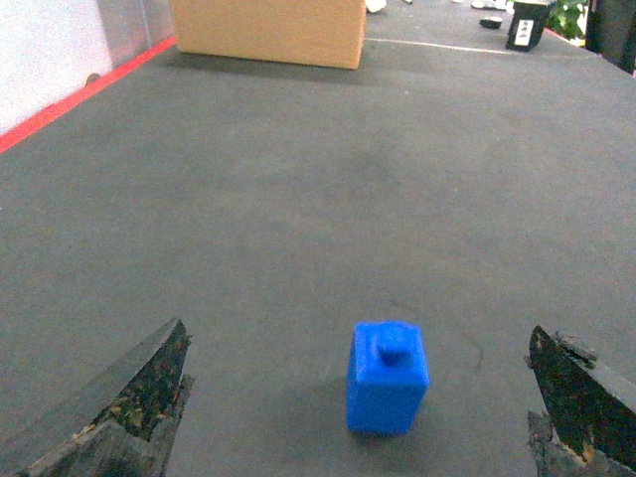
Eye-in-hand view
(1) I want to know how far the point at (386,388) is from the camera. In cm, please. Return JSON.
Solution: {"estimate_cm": 24.7}
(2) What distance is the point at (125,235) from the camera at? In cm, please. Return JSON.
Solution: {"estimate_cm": 44.6}
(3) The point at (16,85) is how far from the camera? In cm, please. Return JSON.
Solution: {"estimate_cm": 65.3}
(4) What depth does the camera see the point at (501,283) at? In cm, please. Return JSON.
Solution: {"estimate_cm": 42.0}
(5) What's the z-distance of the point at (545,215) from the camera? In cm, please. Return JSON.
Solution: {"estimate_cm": 53.4}
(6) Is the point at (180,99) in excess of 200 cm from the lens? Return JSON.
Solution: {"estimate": false}
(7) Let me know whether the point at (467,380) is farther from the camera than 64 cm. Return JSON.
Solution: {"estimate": false}
